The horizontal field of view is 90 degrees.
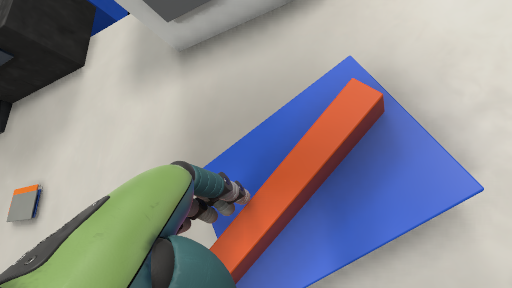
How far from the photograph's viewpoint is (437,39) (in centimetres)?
31.8

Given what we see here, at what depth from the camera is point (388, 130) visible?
0.222 meters

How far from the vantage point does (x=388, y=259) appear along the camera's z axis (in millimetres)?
280

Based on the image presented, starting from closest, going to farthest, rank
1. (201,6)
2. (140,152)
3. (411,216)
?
(411,216), (201,6), (140,152)

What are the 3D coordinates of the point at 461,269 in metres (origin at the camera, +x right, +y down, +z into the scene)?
(0.201, 0.123, 0.251)

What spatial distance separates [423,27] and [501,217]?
0.776 ft

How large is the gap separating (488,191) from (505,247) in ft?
0.171

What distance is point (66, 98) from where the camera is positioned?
733 millimetres

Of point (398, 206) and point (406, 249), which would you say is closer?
point (398, 206)

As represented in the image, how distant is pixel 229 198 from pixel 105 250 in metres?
0.119

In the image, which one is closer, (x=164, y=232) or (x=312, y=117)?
(x=164, y=232)

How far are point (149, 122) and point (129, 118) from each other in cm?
7.0

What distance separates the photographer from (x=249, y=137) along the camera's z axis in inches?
11.28

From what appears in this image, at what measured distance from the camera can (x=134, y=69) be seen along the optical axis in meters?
0.612

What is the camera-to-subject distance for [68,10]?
0.724 meters

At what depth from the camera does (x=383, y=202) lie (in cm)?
20.9

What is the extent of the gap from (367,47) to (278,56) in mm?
136

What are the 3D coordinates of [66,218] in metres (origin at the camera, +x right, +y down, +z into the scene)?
(-0.425, 0.167, 0.575)

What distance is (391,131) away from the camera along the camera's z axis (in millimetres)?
221

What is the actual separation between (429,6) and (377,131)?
9.13 inches

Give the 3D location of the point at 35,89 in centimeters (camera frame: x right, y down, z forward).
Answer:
(-71.7, -17.7, 83.4)

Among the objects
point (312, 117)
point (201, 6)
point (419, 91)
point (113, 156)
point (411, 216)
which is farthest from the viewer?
point (113, 156)
